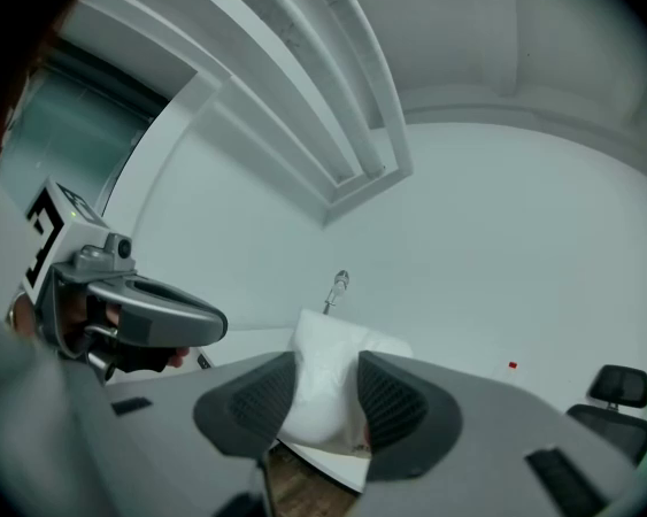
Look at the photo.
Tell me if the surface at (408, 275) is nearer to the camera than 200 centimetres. yep
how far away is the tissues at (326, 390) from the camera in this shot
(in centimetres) 10 centimetres
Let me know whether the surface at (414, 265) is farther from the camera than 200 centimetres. nope
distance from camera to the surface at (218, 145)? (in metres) 0.58 metres
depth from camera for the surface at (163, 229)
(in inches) 19 inches
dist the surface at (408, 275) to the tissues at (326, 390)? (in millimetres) 824 millimetres
